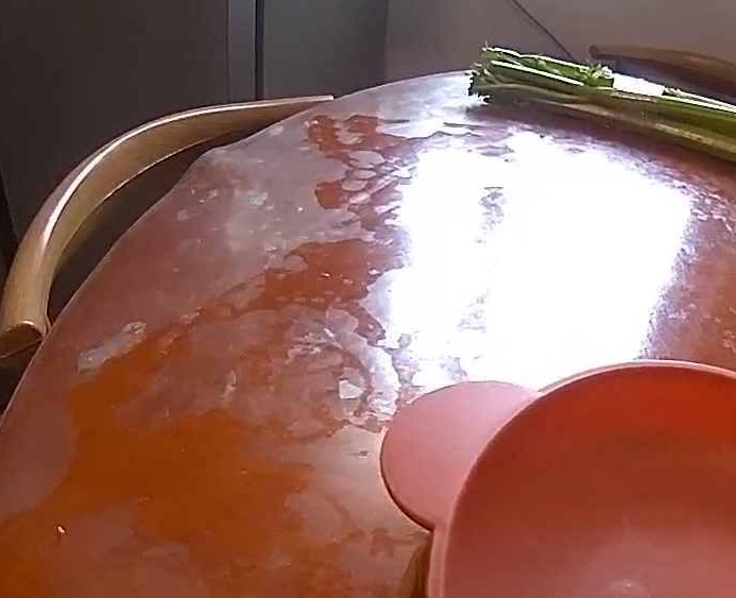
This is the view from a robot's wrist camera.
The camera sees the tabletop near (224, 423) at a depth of 8 in.
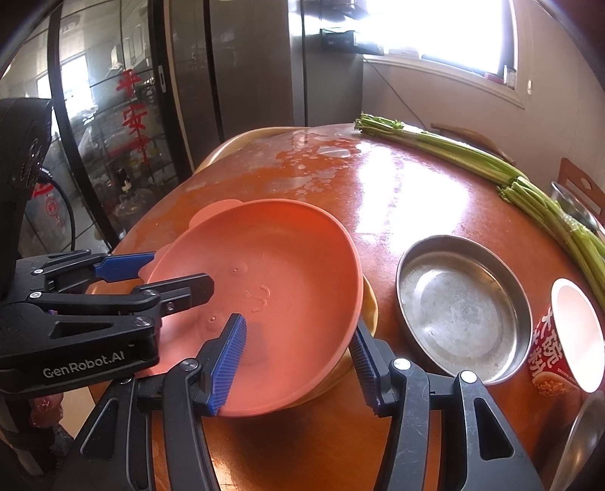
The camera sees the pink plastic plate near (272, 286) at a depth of 6 in.
